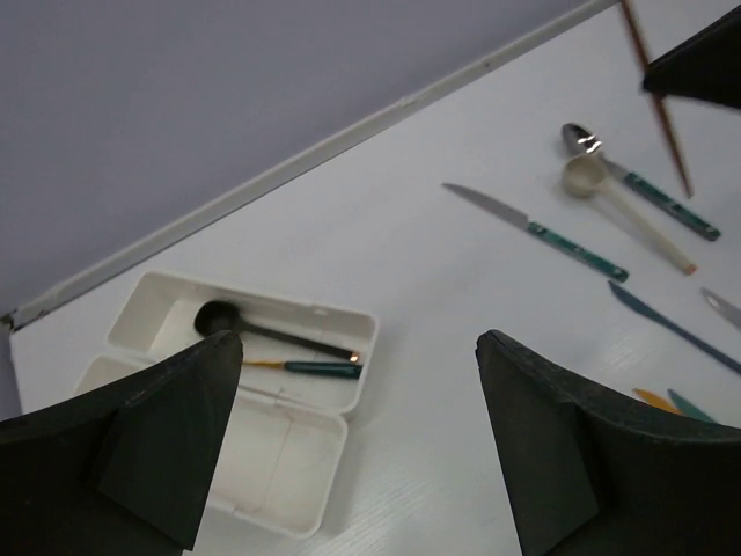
Q: Which border of the frame, right or left, lies nearest the teal handle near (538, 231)?
A: right
Q: Should a rope on the teal handle be pulled rightwards to centre it in the frame?
A: no
